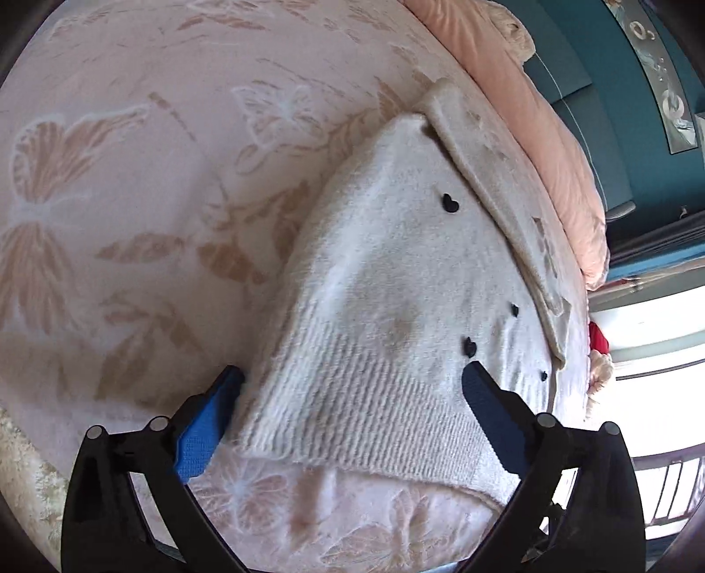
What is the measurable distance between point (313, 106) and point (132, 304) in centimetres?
16.9

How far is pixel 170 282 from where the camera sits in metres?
0.09

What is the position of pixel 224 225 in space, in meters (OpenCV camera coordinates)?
(-0.058, -0.028, 0.113)

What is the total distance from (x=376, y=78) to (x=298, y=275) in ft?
0.82

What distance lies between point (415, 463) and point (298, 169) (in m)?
0.20

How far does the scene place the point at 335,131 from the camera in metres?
0.17

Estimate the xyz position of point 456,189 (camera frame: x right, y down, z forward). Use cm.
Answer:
(10.6, -9.8, 24.7)

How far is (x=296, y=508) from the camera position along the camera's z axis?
0.10m

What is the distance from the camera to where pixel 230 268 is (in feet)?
0.36

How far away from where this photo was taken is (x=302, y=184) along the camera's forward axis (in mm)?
144

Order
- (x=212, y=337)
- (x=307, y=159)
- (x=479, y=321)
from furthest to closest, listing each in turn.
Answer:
(x=479, y=321)
(x=307, y=159)
(x=212, y=337)

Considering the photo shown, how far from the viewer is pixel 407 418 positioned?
0.486 ft

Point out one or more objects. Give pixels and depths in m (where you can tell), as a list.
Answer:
- small cream knit sweater [387,282]: 0.159 m
- peach quilt [542,110]: 0.585 m
- teal headboard [617,66]
- pink butterfly-patterned bedspread [132,176]: 0.086 m

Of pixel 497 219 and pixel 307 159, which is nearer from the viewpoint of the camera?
pixel 307 159

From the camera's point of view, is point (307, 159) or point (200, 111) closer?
point (200, 111)

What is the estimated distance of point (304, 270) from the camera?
0.373ft

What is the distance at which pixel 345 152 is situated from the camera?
0.17 meters

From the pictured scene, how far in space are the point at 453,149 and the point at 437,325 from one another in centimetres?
19.1
